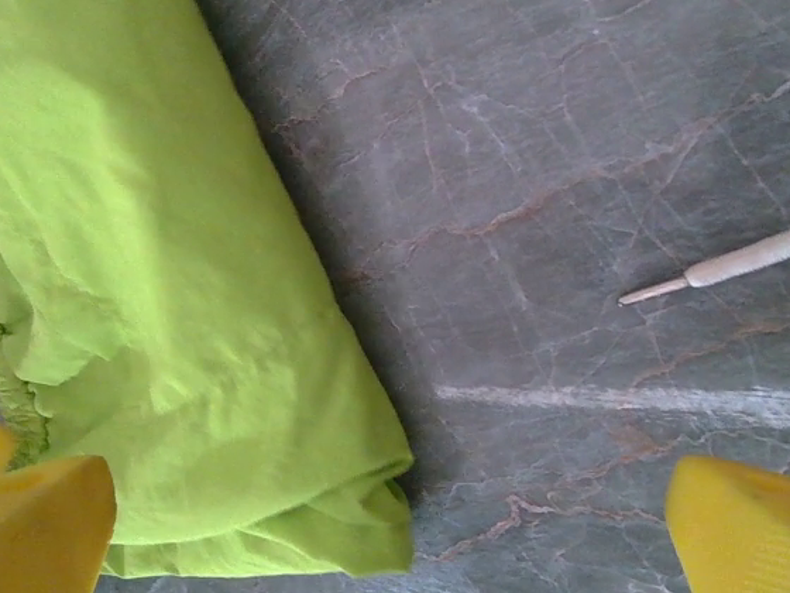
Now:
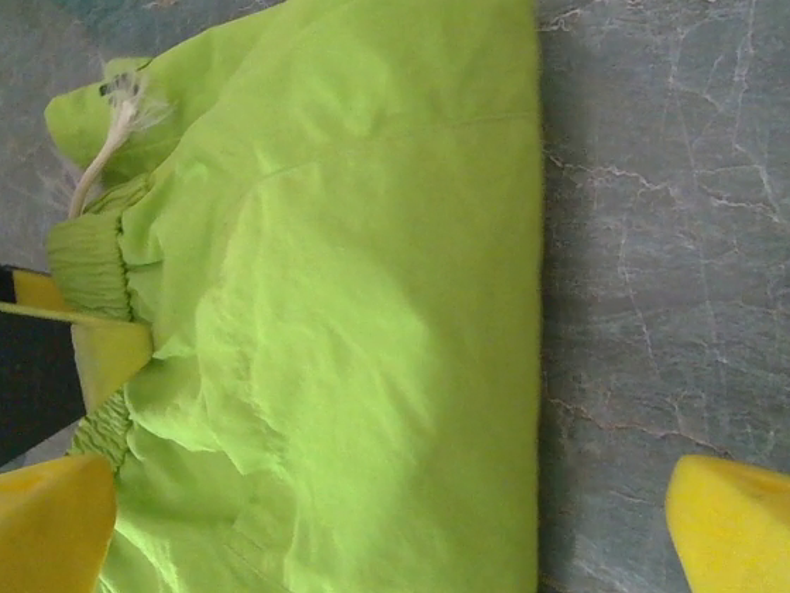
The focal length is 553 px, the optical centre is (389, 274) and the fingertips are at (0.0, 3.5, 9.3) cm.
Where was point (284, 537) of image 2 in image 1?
[146, 380]
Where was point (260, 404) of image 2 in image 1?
[73, 278]
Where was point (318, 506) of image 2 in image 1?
[149, 331]
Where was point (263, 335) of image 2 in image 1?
[31, 209]
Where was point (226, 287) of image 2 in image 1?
out of view
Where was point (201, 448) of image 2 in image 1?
[76, 364]
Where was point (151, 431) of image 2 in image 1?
[44, 383]
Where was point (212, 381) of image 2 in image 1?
[30, 283]
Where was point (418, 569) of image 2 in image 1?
[210, 309]
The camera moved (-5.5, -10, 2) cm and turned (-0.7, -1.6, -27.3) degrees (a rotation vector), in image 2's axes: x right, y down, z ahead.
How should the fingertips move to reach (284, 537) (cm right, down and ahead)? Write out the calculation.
Match in image 1: (146, 380)
Lens distortion: small
With the camera's turn undone = (146, 380) rotated by (0.7, 1.6, 27.3) degrees = (144, 254)
Parallax in y = 254 - 537 = -283 px
Pixels from centre = 254 - 274 = -20 px
Depth = (focal length * move down - pixels from centre * move ahead) / parallax = (553 * (-10) - (-20) * 2) / (-283) = (-5530 - (-40)) / (-283) = -5490 / (-283) = 19.4 cm
Right of the camera = (x - centre x) * depth / focal length = (284 - 389) * 19.4 / 553 = -3.7 cm
Down from the camera = (y - centre y) * depth / focal length = (537 - 274) * 19.4 / 553 = 9.2 cm
Offset = (right, down, depth) - fingertips = (-3.7, 9.2, 19.4) - (0.0, 3.5, 9.3) = (-3.7, 5.7, 10.1) cm
If I closed now, would that point be between the fingertips? no
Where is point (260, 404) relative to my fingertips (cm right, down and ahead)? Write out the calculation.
Match in image 1: (73, 278)
Lens distortion: small
With the camera's turn undone = (73, 278) rotated by (0.7, 1.6, 27.3) degrees = (126, 132)
Parallax in y = 132 - 404 = -272 px
Pixels from centre = 132 - 274 = -142 px
Depth = (focal length * move down - pixels from centre * move ahead) / parallax = (553 * (-10) - (-142) * 2) / (-272) = (-5530 - (-284)) / (-272) = -5246 / (-272) = 19.3 cm
Right of the camera = (x - centre x) * depth / focal length = (260 - 389) * 19.3 / 553 = -4.5 cm
Down from the camera = (y - centre y) * depth / focal length = (404 - 274) * 19.3 / 553 = 4.5 cm
Offset = (right, down, depth) - fingertips = (-4.5, 4.5, 19.3) - (0.0, 3.5, 9.3) = (-4.5, 1.0, 10.0) cm
If I closed now, would that point be between the fingertips? no
